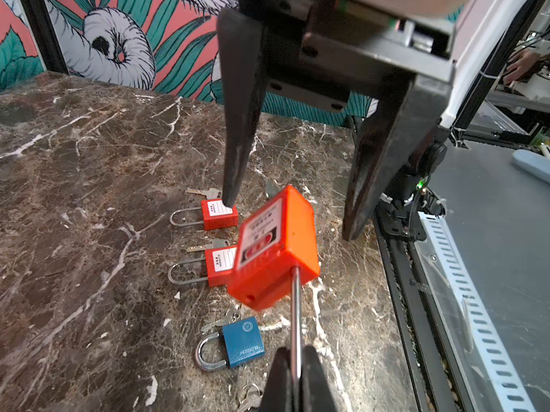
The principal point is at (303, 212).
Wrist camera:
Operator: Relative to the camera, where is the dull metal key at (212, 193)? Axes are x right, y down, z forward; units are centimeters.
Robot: -13.0, -1.8, 41.9
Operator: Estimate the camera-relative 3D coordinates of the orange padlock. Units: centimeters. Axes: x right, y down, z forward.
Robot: -0.8, 1.4, 11.0
